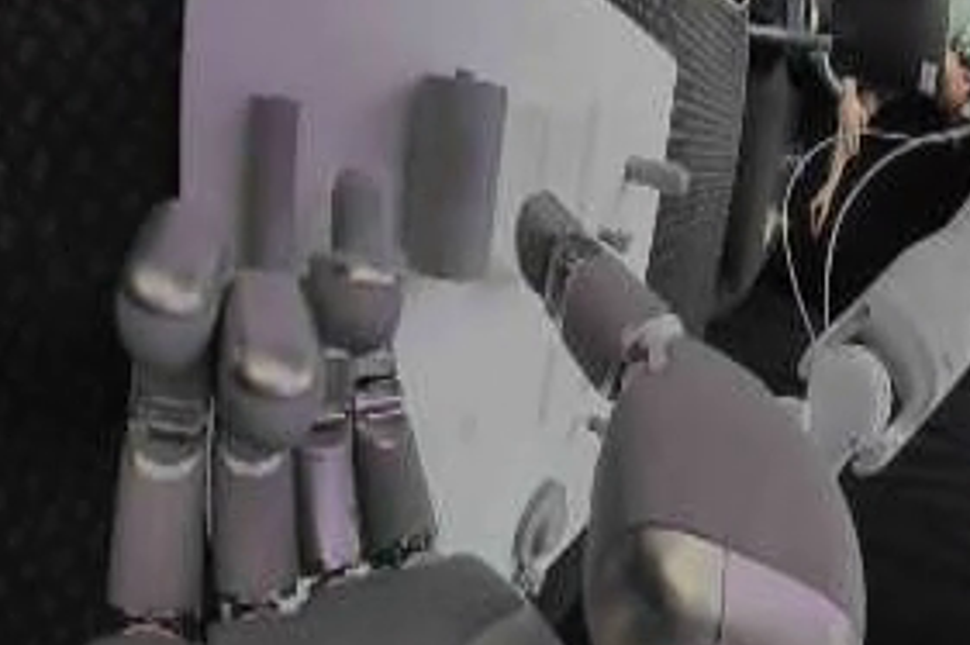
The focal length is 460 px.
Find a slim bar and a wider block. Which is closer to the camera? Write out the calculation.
Slim bar: at (270, 187), depth ≈ 12.7 cm
Wider block: at (453, 174), depth ≈ 16.7 cm
Comparison: 12.7 < 16.7
Closer to the camera: slim bar
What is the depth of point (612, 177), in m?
0.299
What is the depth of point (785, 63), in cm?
110.4
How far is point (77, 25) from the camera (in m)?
0.091
